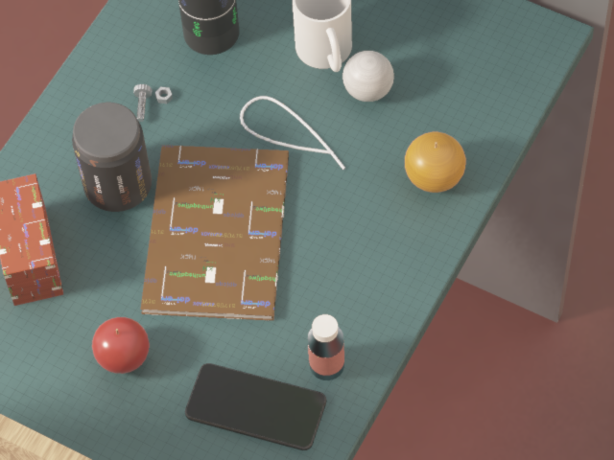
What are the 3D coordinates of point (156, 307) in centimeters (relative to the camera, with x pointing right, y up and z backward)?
(-18.7, -9.6, -251.9)

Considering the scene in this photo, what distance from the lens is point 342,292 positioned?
99.81 inches

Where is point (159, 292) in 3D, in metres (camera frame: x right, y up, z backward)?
(-0.184, -0.078, -2.529)

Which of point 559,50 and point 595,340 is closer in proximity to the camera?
point 559,50

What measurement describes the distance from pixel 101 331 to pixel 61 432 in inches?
5.18

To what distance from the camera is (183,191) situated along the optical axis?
2602 mm

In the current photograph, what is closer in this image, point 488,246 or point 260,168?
point 260,168

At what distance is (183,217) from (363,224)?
229 mm

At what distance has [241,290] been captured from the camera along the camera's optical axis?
2527 millimetres

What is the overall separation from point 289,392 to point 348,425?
3.28 inches

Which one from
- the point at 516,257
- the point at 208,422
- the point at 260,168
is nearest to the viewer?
the point at 208,422

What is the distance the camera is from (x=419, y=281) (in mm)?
2540

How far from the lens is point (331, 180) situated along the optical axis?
2.618 m

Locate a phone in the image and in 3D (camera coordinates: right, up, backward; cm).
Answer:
[255,406], at (-6.2, -21.4, -245.2)

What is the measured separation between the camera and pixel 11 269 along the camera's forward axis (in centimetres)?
247.3

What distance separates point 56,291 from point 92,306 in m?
0.049

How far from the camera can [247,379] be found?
2471mm

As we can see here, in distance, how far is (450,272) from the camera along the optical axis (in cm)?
254.4
